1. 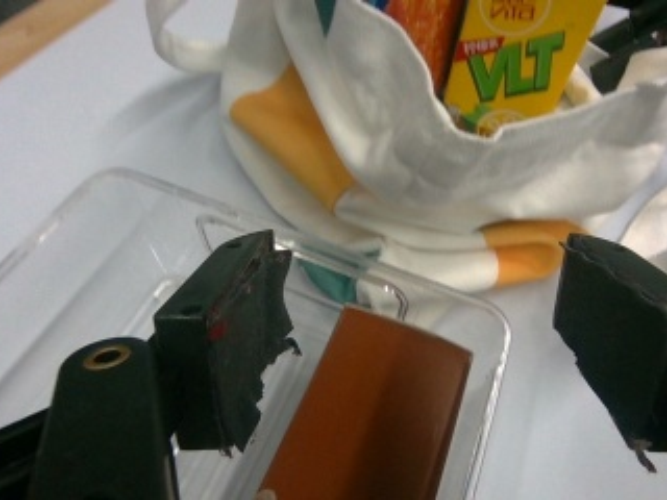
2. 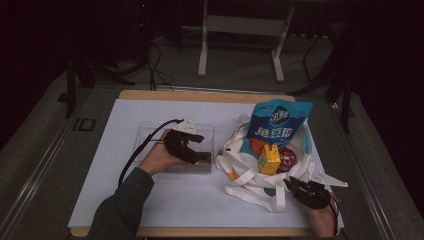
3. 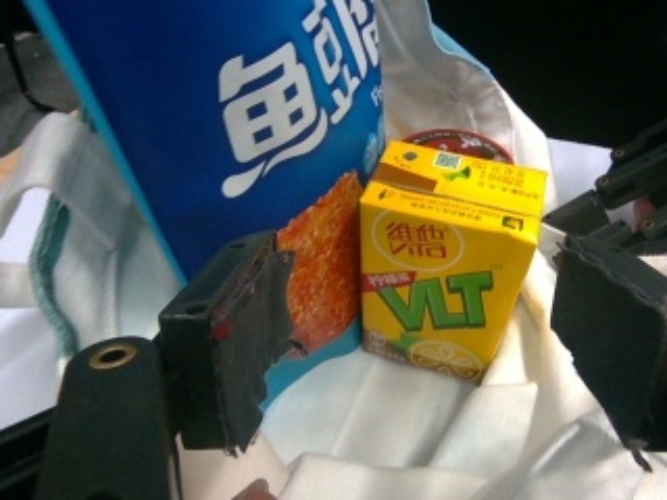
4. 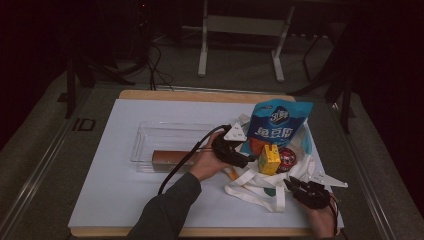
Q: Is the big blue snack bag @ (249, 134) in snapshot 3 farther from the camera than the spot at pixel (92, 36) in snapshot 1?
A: Nope.
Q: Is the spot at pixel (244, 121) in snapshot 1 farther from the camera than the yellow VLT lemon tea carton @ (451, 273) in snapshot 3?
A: Yep.
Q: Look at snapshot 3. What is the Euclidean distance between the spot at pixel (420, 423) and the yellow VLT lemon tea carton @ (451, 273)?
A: 8.5 centimetres.
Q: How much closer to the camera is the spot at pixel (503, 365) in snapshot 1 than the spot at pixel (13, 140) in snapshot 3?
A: 132.4 centimetres.
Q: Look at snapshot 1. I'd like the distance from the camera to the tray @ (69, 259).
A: 24.4 centimetres.
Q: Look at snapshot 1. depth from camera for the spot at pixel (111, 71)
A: 32.8 centimetres.
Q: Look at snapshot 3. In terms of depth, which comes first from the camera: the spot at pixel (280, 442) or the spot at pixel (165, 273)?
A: The spot at pixel (165, 273).
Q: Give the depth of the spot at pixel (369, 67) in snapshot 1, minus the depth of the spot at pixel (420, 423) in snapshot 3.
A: -5.3 centimetres.
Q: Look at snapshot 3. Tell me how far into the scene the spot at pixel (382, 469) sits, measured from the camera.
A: 15.7 centimetres.
